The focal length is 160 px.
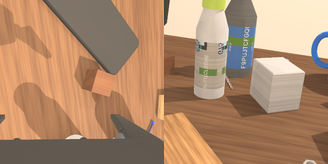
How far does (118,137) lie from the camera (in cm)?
24.4

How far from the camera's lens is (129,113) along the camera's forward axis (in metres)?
0.258

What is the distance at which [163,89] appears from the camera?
287 millimetres

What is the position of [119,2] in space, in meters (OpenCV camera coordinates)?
(0.055, -0.117, 0.230)

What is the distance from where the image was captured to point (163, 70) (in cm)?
28.3

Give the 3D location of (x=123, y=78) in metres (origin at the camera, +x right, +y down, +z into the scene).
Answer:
(0.066, -0.005, 0.247)

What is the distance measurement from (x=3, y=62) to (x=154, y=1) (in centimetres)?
24.9

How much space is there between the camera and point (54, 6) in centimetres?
18.3

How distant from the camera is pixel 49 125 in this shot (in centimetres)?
20.2

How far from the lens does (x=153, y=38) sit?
26.5 cm

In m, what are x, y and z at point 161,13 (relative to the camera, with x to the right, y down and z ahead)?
(0.133, -0.116, 0.267)

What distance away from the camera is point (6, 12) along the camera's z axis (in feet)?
0.556

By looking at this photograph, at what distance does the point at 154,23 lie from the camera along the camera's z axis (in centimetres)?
26.3
